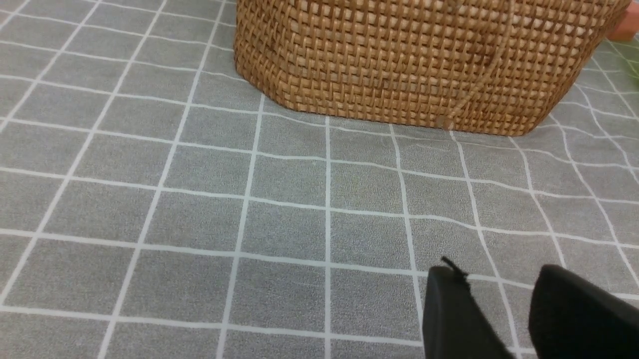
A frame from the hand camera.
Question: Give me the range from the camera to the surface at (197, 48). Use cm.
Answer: ~35.5 centimeters

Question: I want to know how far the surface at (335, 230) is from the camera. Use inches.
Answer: ~10.2 inches

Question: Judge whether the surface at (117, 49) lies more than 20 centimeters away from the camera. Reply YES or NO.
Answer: YES

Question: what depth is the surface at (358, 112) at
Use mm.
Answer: ~328 millimeters

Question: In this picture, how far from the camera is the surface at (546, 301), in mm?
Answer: ~110 millimeters

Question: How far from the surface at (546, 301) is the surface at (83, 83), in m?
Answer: ~0.301 meters

